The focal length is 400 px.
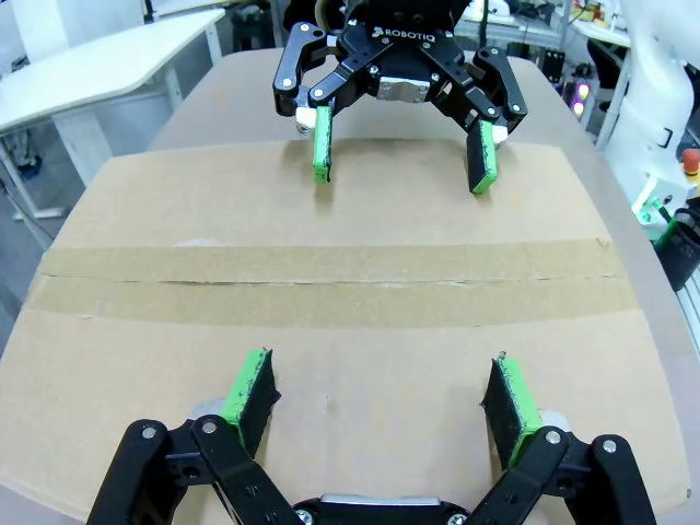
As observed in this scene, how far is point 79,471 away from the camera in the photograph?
11.7 cm

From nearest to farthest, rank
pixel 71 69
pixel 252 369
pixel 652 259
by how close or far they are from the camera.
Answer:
pixel 252 369
pixel 652 259
pixel 71 69

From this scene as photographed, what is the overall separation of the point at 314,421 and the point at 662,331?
0.316 metres

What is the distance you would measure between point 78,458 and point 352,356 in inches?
4.91

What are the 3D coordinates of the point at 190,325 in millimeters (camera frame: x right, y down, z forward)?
(-73, 26, 172)

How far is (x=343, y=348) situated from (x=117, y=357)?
10.7cm

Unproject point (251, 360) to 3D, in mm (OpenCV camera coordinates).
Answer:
(-33, 31, 128)

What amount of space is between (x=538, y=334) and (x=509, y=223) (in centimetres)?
6.7

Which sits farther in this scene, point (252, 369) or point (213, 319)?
point (213, 319)

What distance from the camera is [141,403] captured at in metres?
0.139

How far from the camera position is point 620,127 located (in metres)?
0.486

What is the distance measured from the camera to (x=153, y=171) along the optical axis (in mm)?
255

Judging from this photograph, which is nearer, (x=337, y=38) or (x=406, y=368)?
(x=406, y=368)

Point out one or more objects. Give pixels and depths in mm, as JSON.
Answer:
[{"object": "box", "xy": [350, 231], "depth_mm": 206}]

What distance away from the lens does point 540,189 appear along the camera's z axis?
22.1 centimetres

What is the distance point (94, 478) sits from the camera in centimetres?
11.6

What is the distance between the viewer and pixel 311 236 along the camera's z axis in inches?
7.98

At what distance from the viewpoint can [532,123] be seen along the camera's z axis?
472 millimetres
